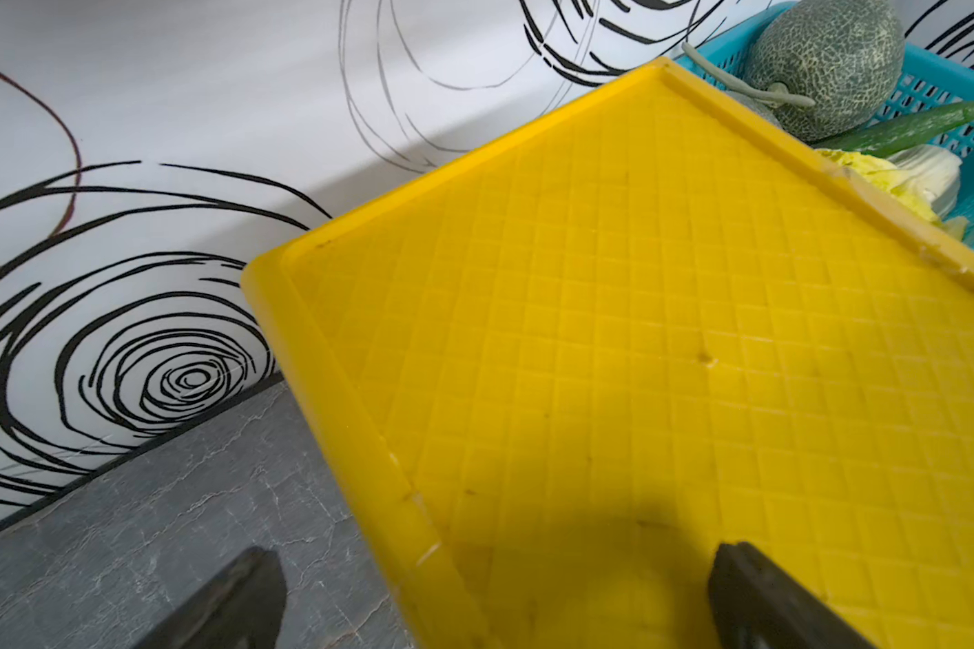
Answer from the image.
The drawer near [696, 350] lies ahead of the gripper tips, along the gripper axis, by 4 centimeters.
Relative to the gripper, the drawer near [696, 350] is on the right.
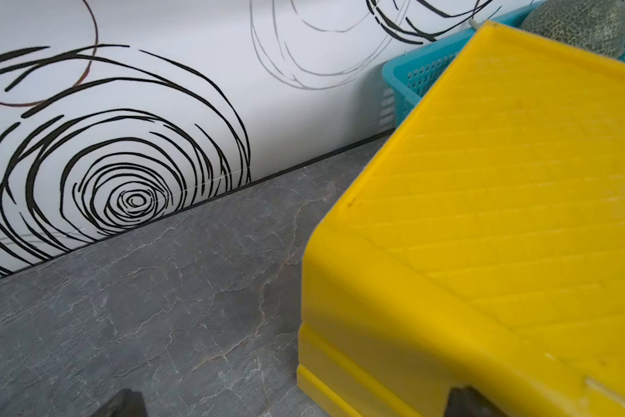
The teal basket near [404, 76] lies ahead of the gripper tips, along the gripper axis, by 37 centimeters.
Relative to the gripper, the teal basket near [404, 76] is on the right.
